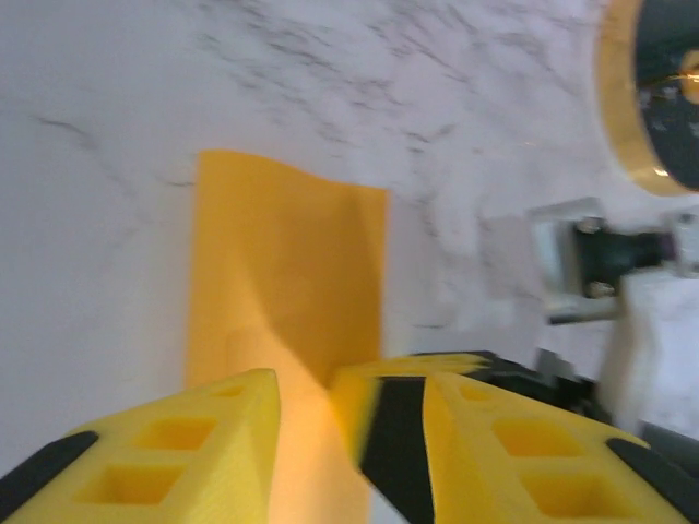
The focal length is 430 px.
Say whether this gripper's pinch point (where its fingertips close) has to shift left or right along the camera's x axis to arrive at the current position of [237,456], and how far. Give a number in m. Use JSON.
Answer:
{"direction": "left", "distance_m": 0.018}

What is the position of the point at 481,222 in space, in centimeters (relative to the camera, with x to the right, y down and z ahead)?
(7.0, -2.0, 22.6)

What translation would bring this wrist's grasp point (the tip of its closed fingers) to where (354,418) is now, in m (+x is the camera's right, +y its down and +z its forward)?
(0.001, 0.030, 0.067)

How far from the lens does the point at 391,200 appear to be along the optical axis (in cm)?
20.1

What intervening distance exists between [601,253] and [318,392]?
122mm

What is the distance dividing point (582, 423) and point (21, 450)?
0.165m

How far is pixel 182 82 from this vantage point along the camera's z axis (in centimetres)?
15.8

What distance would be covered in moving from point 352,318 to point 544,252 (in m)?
0.088

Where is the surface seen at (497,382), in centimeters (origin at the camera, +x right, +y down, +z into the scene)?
(4.9, 4.0, 14.0)

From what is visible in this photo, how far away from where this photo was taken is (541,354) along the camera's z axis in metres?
0.183

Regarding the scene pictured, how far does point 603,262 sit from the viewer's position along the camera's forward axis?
128 millimetres

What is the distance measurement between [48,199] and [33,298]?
3.3 centimetres

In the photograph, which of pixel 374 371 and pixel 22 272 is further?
pixel 374 371

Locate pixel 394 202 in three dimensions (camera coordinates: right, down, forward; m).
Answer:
(0.022, -0.027, 0.202)

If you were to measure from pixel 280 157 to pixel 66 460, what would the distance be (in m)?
0.138

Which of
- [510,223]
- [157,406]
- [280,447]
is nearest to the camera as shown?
[157,406]

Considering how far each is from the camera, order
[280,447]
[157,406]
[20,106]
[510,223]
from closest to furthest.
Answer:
[157,406] < [20,106] < [280,447] < [510,223]

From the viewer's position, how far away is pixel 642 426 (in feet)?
0.451

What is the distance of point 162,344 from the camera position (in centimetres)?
15.7

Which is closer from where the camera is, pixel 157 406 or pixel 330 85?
pixel 157 406

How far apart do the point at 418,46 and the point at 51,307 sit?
0.190 m

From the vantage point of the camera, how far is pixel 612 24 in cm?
26.3

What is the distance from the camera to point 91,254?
0.146m

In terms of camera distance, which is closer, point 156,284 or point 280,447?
point 156,284

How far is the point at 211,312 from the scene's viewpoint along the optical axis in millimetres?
165

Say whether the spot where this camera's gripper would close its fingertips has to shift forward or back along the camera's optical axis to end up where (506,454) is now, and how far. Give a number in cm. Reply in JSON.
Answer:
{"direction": "back", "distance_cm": 3.6}

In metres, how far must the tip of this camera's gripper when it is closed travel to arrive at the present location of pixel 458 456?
0.032
